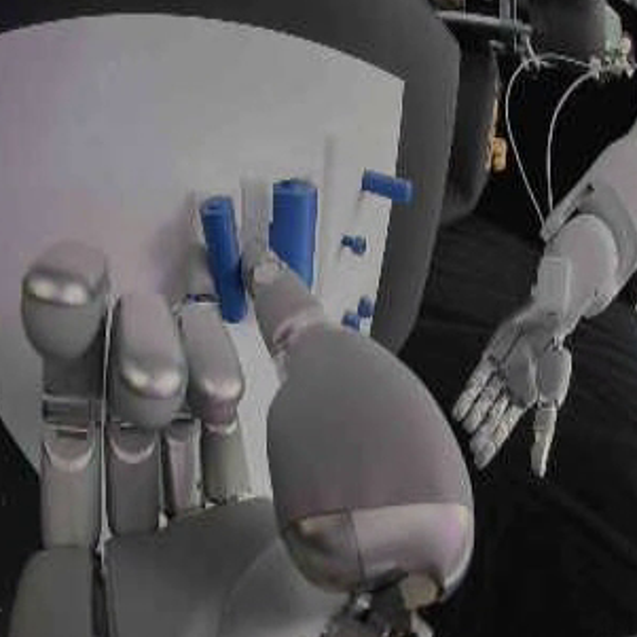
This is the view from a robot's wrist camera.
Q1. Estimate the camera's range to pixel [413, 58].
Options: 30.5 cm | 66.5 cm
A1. 30.5 cm

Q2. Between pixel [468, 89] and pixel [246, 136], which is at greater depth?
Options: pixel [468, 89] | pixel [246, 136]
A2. pixel [468, 89]

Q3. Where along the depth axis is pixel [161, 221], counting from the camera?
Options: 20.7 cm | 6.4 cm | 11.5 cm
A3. 11.5 cm

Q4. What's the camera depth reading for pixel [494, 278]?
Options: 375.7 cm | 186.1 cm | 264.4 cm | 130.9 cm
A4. 186.1 cm

